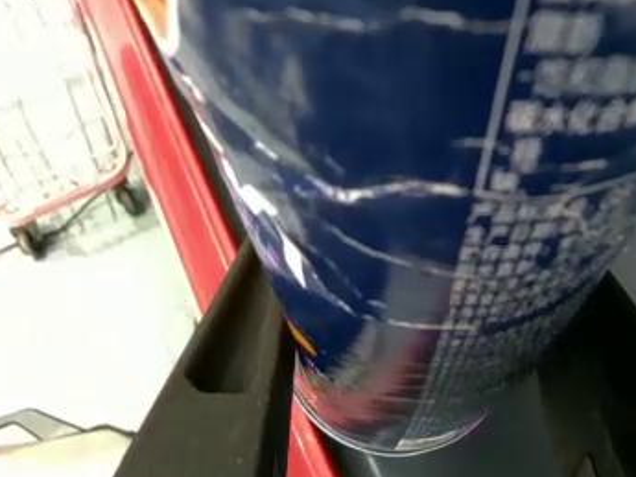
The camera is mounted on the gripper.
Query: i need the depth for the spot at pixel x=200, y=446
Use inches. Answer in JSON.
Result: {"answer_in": 3.1}
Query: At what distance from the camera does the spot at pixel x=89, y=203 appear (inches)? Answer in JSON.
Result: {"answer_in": 46.5}
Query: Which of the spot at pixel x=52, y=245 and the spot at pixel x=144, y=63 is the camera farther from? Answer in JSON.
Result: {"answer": "spot at pixel x=52, y=245"}
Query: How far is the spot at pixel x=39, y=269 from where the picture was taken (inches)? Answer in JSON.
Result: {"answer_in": 44.5}
